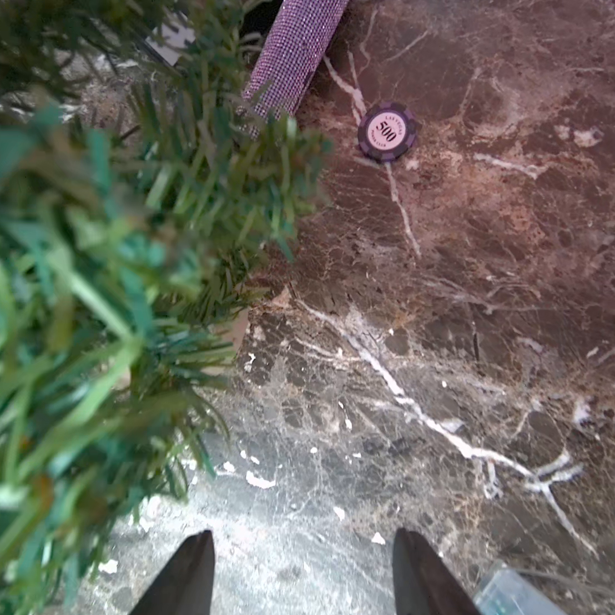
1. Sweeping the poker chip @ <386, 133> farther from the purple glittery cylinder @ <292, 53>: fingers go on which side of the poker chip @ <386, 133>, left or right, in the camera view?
left
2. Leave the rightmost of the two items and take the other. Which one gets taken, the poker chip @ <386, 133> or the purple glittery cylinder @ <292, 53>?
the purple glittery cylinder
